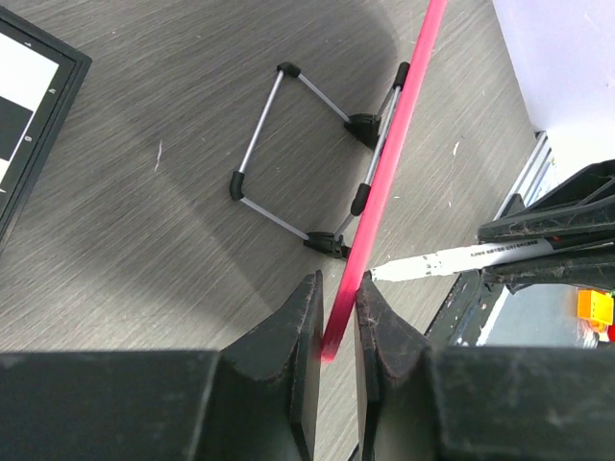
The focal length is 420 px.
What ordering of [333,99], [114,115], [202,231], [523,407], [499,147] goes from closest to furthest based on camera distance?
[523,407]
[114,115]
[202,231]
[333,99]
[499,147]

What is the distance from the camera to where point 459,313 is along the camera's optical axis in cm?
60.8

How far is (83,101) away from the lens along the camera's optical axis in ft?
1.015

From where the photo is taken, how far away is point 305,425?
0.084 metres

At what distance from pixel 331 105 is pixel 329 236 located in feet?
0.484

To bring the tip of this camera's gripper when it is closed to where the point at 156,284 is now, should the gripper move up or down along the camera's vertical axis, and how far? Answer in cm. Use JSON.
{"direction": "down", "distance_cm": 2.4}

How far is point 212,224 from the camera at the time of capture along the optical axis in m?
0.369

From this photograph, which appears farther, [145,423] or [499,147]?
[499,147]

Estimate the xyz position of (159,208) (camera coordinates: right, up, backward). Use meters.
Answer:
(-0.117, 0.017, -0.340)

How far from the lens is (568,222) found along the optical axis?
0.147 metres

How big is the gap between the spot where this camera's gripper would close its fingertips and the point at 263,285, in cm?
25.7

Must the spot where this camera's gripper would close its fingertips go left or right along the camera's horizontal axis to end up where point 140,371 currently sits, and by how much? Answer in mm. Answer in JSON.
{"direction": "left", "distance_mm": 24}

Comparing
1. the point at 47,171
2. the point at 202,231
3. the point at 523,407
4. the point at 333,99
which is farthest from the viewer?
the point at 333,99

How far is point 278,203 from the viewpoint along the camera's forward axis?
1.353ft

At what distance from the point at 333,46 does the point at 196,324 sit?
12.95 inches

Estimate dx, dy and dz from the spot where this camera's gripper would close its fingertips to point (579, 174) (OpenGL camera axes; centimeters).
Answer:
(11.4, 4.5, -3.0)

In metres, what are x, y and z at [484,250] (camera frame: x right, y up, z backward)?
(0.070, -0.008, -0.157)

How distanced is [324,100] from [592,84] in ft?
1.971

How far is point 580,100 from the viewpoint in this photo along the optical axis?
0.760 m

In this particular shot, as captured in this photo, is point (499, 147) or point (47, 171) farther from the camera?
point (499, 147)

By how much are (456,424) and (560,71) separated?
0.917 m

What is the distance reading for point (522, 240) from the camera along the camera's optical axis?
160 millimetres

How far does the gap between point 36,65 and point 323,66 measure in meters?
0.270

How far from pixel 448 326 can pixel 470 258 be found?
0.474 metres

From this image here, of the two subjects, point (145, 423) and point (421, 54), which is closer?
point (145, 423)

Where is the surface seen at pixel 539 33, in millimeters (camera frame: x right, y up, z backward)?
(430, 366, -730)

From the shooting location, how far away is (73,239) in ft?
0.995
